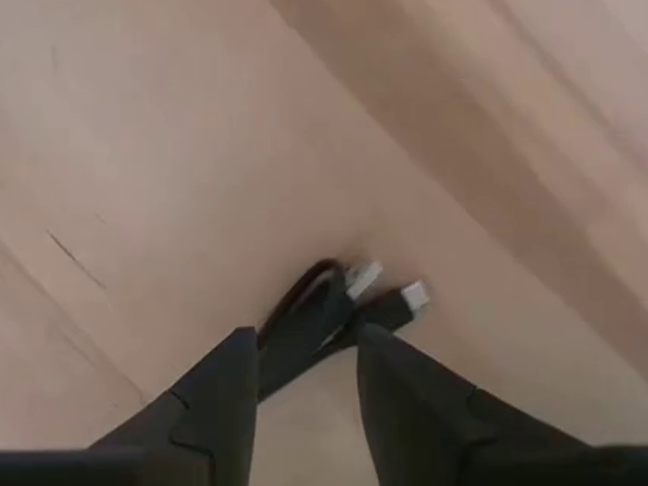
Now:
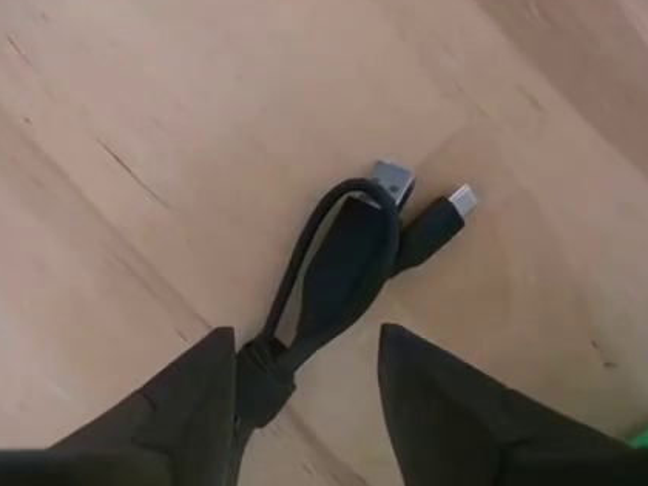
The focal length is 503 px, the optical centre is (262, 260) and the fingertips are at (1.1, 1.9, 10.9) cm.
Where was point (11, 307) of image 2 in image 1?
out of view
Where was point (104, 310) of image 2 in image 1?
[51, 387]
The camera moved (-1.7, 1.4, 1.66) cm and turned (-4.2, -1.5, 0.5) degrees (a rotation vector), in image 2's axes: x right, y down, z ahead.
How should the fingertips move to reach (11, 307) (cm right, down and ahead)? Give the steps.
Same point in image 1: out of view, so can't triangulate
Depth by eye ≈ 15.2 cm
Right of the camera = (x - centre x) · depth / focal length = (11 - 262) · 15.2 / 503 = -7.6 cm
Down from the camera = (y - centre y) · depth / focal length = (307 - 260) · 15.2 / 503 = 1.4 cm
Offset = (right, down, depth) - fingertips = (-7.6, 1.4, 15.2) - (1.1, 1.9, 10.9) = (-8.7, -0.5, 4.3) cm
Between the fingers? no
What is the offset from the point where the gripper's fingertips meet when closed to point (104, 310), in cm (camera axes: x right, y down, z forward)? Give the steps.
Same point in image 1: (51, 387)
Lens distortion: small
Without the rotation = (51, 387) rotated by (4.2, 1.5, -0.5) degrees = (70, 349)
Disparity in y = 349 - 310 = 39 px
Pixels from centre = 349 - 260 = 89 px
Depth = (focal length · move down - pixels from centre · move ahead) / disparity = (503 · 1.4 - 89 · 1.66) / 39 = (704.2 - 147.74) / 39 = 556.46 / 39 = 14.3 cm
Right of the camera = (x - centre x) · depth / focal length = (104 - 262) · 14.3 / 503 = -4.5 cm
Down from the camera = (y - centre y) · depth / focal length = (310 - 260) · 14.3 / 503 = 1.4 cm
Offset = (right, down, depth) - fingertips = (-4.5, 1.4, 14.3) - (1.1, 1.9, 10.9) = (-5.6, -0.5, 3.4) cm
Between the fingers? no
